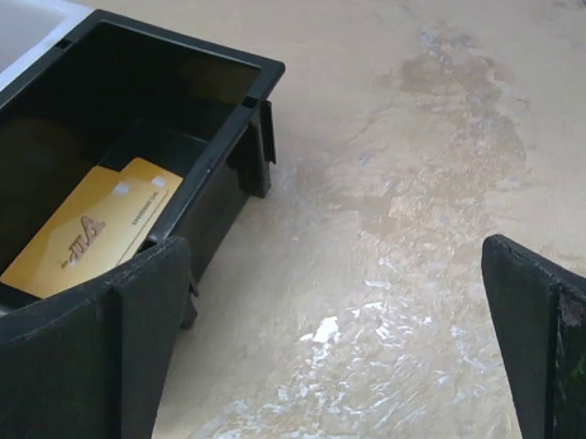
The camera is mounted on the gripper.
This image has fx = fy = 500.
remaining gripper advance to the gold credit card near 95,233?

7.7 cm.

